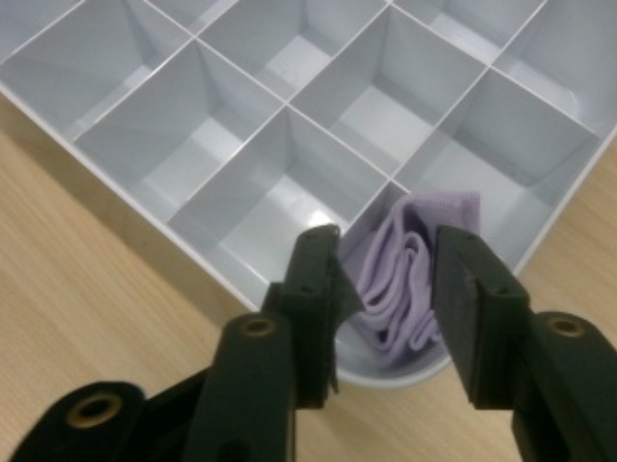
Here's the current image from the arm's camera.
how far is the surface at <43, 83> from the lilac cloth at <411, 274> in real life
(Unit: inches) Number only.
8.5
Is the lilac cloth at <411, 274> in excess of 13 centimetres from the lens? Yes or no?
Yes.
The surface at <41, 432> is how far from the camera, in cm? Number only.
5.6
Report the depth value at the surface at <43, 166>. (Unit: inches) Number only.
10.3
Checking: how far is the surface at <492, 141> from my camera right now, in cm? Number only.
23.3
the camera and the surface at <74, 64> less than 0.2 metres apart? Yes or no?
No.
